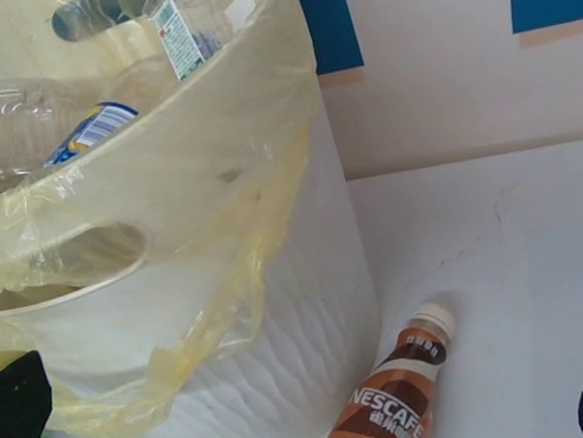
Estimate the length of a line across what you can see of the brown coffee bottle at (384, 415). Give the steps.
Actual span ≈ 5.1 cm
Edge pixels: (347, 402), (426, 430)
Span in pixels = sqrt((426 - 347)^2 + (430 - 402)^2) = 84 px
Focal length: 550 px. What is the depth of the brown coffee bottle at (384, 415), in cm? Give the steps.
Depth = focal length * actual span / span in pixels = 550 * 5.1 / 84 = 33.4 cm
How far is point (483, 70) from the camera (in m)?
0.475
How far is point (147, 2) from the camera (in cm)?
38.7
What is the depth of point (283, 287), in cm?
29.1
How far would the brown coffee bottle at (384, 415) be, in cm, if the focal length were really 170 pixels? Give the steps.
Depth = focal length * actual span / span in pixels = 170 * 5.1 / 84 = 10.3 cm
